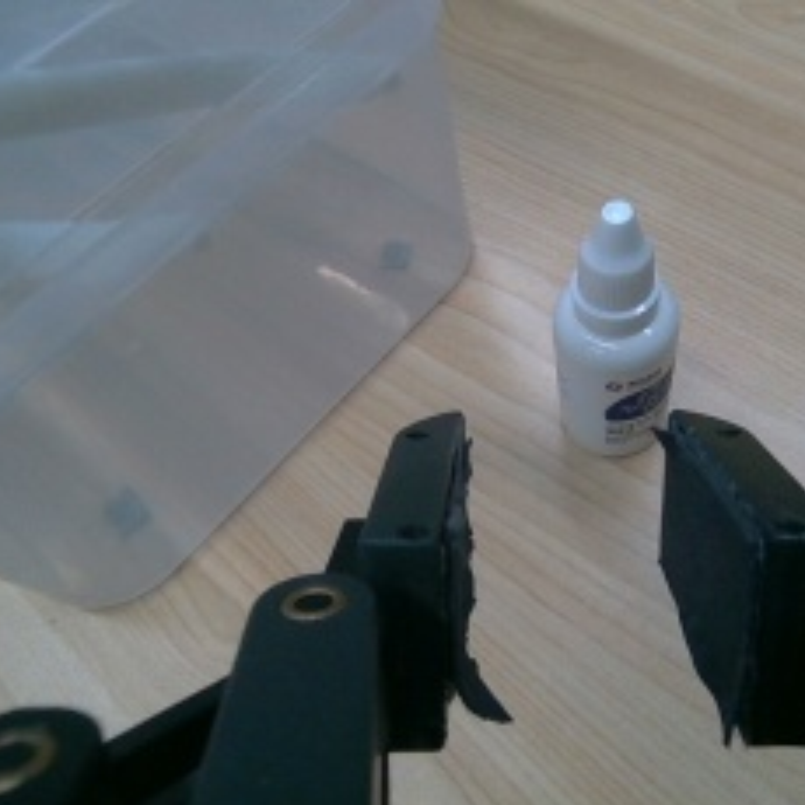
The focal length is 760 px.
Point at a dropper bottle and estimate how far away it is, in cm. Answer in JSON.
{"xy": [614, 334], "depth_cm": 17.3}
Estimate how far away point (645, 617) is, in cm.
19.7
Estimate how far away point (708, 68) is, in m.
0.29
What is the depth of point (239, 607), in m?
0.21
